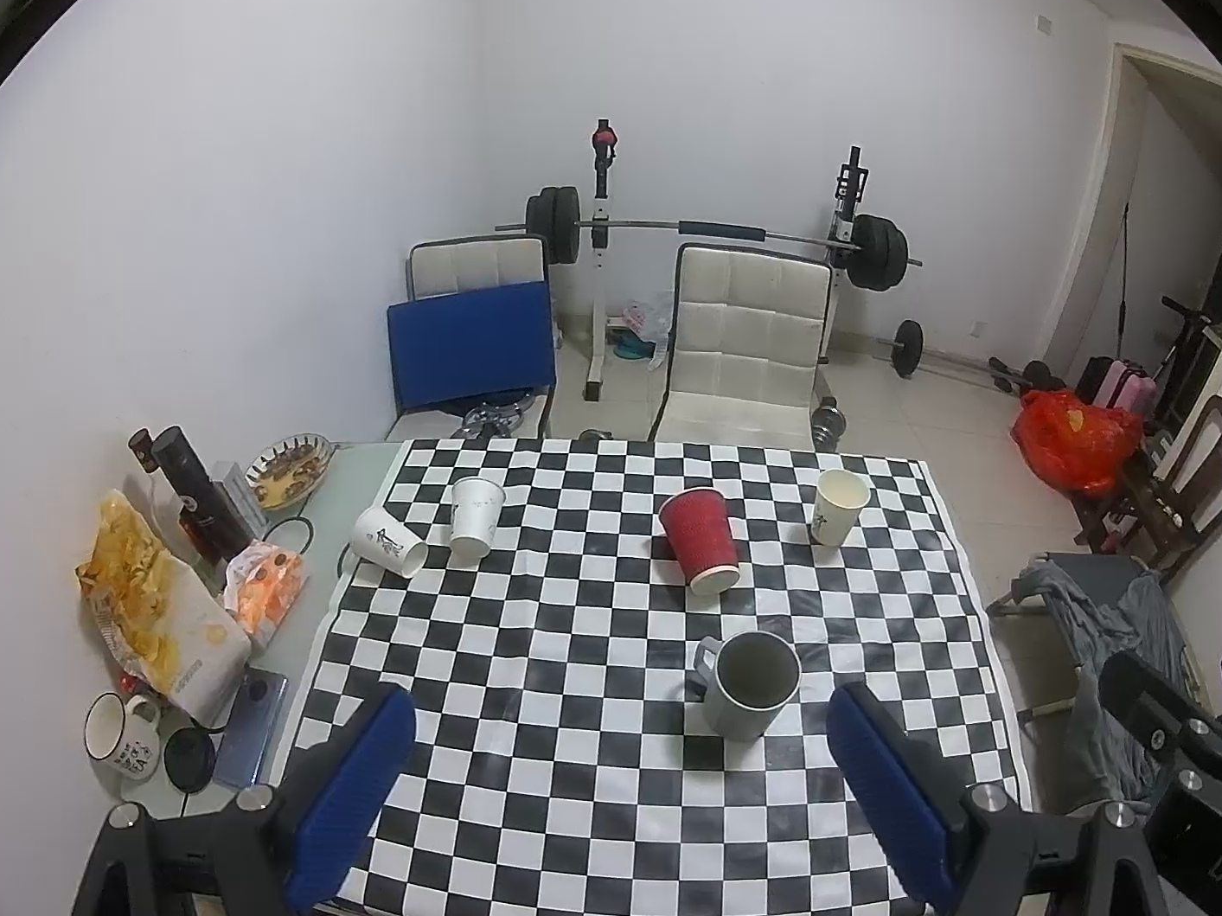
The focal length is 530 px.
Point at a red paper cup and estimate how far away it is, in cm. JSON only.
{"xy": [693, 519], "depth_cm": 61.3}
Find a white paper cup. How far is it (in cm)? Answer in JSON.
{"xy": [841, 491], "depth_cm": 63.0}
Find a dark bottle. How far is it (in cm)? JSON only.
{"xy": [217, 522], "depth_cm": 55.2}
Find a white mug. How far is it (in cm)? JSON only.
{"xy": [751, 671], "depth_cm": 50.1}
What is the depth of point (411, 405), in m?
1.341
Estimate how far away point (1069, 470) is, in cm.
166.8
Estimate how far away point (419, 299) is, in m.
1.214
